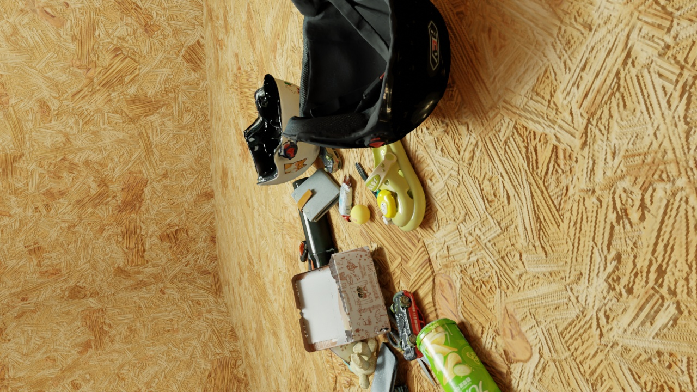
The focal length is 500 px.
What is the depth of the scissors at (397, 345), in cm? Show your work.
Edge pixels: (403, 308), (435, 385)
Physical size across the line of sight ~ 15.5 cm
Apparent size = sqrt((435 - 403)**2 + (385 - 308)**2) = 83 px
Distance = focal length * physical size / apparent size = 500 * 15.5 / 83 = 93.4 cm
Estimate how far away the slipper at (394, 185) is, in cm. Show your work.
Edge pixels: (375, 147), (414, 229)
Physical size across the line of sight ~ 15.3 cm
Apparent size = sqrt((414 - 375)**2 + (229 - 147)**2) = 91 px
Distance = focal length * physical size / apparent size = 500 * 15.3 / 91 = 84.1 cm
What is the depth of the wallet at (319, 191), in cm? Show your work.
Edge pixels: (301, 210), (335, 180)
Physical size across the line of sight ~ 10.6 cm
Apparent size = sqrt((335 - 301)**2 + (210 - 180)**2) = 45 px
Distance = focal length * physical size / apparent size = 500 * 10.6 / 45 = 117.8 cm
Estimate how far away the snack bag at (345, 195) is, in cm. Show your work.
Edge pixels: (348, 176), (344, 219)
Physical size across the line of sight ~ 9.4 cm
Apparent size = sqrt((348 - 344)**2 + (219 - 176)**2) = 43 px
Distance = focal length * physical size / apparent size = 500 * 9.4 / 43 = 109.3 cm
